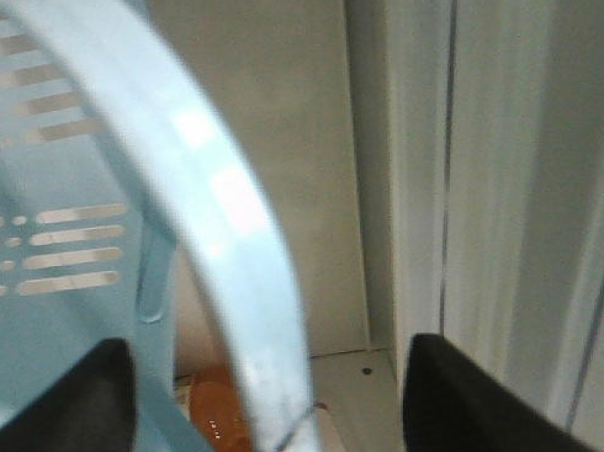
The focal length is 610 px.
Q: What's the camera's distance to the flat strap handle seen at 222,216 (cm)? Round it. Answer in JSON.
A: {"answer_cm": 8}
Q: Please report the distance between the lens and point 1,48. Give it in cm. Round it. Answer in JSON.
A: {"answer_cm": 28}
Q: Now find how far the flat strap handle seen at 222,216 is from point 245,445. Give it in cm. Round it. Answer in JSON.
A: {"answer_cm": 34}
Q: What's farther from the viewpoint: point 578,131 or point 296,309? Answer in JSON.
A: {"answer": "point 578,131"}
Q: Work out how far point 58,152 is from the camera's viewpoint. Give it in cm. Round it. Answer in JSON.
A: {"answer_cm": 32}
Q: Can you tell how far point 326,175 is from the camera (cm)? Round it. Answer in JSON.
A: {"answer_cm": 48}
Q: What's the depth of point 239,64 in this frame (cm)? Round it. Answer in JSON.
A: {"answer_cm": 43}
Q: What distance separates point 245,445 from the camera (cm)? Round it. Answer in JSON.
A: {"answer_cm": 39}
